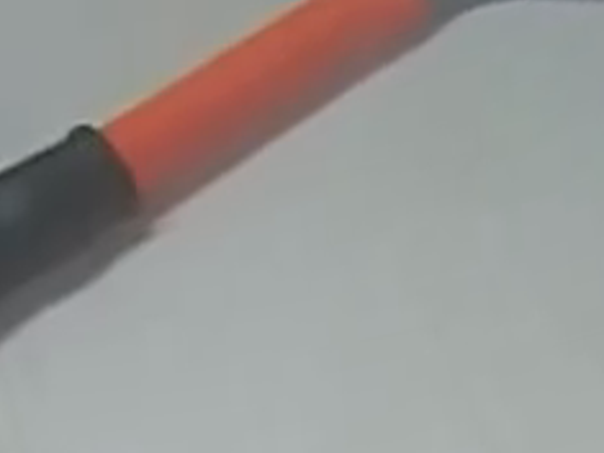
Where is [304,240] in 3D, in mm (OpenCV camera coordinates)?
(1, 4, 454)

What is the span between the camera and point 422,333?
16.83 inches

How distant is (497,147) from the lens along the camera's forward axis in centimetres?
45.5

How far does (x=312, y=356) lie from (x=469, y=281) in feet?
0.136

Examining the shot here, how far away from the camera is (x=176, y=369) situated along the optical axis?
1.431 ft

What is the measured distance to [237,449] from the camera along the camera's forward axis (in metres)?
0.420

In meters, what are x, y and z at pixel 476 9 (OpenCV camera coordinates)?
(0.047, -0.058, 0.482)

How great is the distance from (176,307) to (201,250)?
17mm

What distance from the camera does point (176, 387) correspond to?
1.421ft

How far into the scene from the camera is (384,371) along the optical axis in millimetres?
424

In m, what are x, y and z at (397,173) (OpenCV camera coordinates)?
(0.024, -0.013, 0.460)

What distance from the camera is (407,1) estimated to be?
478 millimetres

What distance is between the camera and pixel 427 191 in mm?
454

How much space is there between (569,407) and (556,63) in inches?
4.02

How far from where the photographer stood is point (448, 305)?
43.1cm

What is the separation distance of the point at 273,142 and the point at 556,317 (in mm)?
94

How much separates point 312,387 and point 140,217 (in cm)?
6.6
